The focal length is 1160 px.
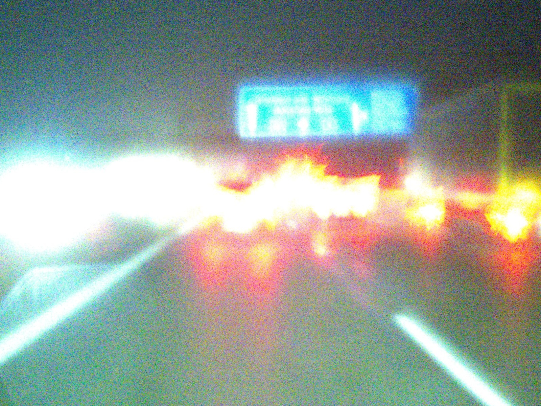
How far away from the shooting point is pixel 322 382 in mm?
8861

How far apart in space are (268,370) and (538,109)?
17.9 meters

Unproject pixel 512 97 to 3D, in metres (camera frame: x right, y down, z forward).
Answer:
(5.39, -2.35, 25.85)

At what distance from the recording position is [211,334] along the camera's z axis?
38.6 ft

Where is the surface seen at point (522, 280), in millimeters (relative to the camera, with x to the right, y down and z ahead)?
(5642, 1735, 25978)

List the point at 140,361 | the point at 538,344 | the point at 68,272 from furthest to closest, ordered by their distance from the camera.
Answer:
the point at 68,272 → the point at 538,344 → the point at 140,361

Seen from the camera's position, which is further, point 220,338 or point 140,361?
point 220,338

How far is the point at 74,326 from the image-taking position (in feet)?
40.0

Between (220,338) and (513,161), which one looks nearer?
(220,338)

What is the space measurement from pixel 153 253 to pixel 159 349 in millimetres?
14175

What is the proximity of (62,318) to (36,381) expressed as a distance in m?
4.06

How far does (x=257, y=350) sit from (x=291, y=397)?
1984 millimetres

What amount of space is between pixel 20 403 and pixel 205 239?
2035 cm

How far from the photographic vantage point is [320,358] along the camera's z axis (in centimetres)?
1020

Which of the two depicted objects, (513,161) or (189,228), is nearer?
(513,161)

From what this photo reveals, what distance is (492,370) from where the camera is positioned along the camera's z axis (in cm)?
874

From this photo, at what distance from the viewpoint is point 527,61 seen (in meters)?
25.8

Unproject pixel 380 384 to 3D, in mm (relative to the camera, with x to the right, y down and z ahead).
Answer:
(828, 1350, 8692)

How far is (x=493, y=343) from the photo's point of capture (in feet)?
36.4

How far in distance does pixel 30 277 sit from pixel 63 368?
6.75 meters

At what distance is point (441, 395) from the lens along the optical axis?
8.41m

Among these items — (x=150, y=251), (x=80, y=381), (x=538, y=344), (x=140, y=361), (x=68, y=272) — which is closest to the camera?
(x=80, y=381)

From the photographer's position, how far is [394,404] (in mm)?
8179
